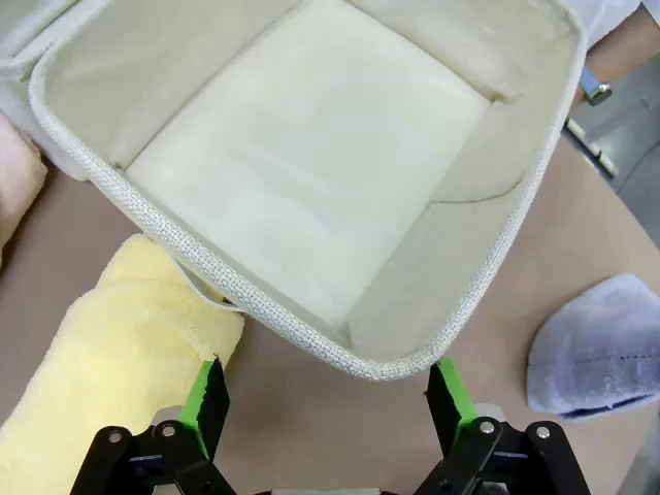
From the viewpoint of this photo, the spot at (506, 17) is 224 mm away.
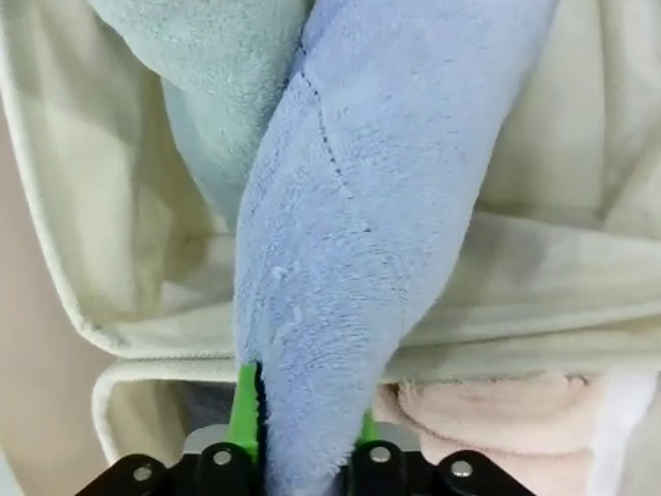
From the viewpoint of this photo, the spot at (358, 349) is 115 mm away.
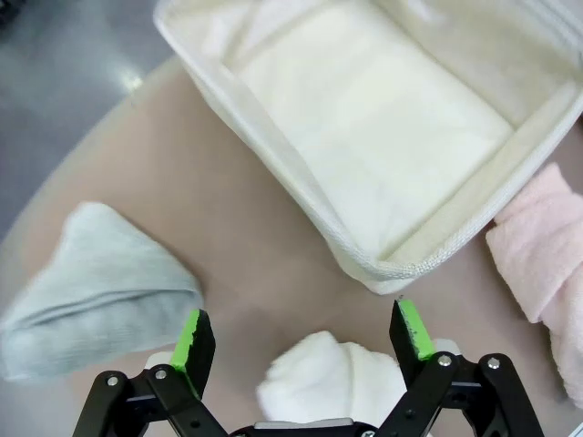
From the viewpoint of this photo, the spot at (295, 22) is 314 mm away.
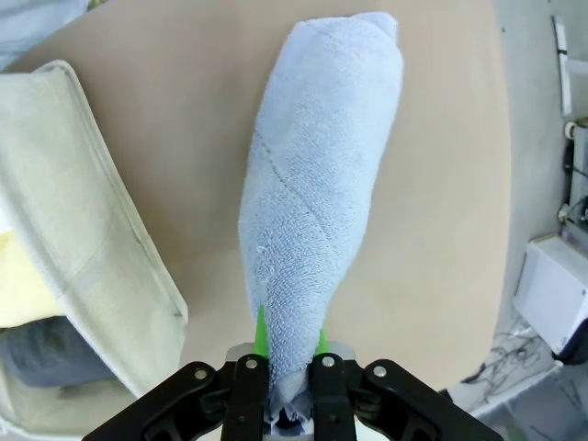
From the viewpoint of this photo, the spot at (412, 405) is 82 mm away.
